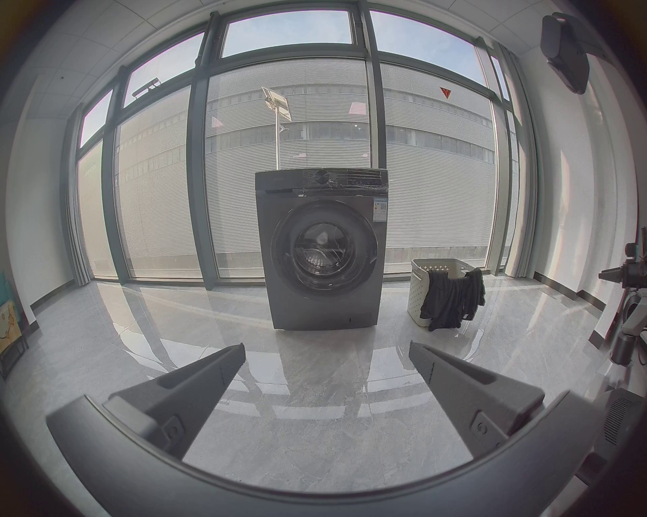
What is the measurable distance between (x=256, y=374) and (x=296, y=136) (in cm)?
156.5

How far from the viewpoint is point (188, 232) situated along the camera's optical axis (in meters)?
1.384

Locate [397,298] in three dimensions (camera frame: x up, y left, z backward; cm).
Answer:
(-30.2, -55.5, -123.8)

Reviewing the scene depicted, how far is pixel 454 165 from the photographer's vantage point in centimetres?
126.2

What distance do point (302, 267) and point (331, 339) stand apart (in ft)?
1.360

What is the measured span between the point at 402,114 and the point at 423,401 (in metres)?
1.881

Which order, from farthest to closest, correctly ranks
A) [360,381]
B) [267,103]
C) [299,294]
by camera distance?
1. [267,103]
2. [299,294]
3. [360,381]

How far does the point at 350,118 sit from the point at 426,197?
91.9 cm

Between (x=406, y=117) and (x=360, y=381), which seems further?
(x=406, y=117)

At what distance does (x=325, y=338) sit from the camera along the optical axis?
35.15 inches

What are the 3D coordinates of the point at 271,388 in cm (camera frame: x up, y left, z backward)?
(-52.9, 21.0, -59.9)

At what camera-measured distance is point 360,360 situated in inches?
28.94

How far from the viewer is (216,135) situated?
1.153 metres

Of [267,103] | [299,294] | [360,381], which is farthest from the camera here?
[267,103]

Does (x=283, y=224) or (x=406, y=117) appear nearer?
(x=283, y=224)

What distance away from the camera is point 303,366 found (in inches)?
28.00

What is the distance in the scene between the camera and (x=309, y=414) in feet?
1.626

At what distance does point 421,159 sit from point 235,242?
1771 mm

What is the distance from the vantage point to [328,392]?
58.7cm

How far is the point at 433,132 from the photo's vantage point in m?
1.167

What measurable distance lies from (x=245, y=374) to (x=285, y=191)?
0.824m

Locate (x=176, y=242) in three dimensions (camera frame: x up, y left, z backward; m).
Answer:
(0.155, 1.434, -1.409)

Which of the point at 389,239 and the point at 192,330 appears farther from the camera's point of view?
the point at 389,239
